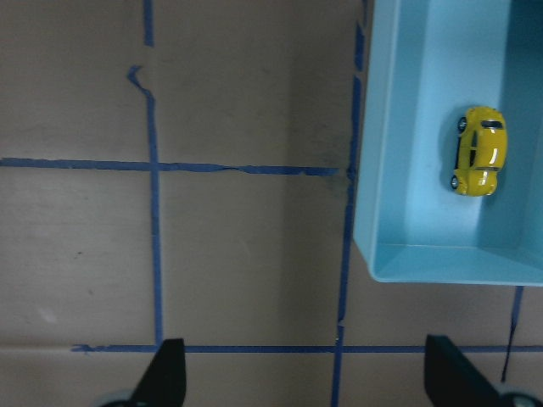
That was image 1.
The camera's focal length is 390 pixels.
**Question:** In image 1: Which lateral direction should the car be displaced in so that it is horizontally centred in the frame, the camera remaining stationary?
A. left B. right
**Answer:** A

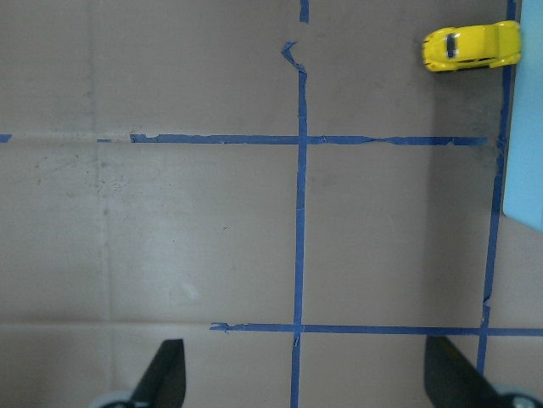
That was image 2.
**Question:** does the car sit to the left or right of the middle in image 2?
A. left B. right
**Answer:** B

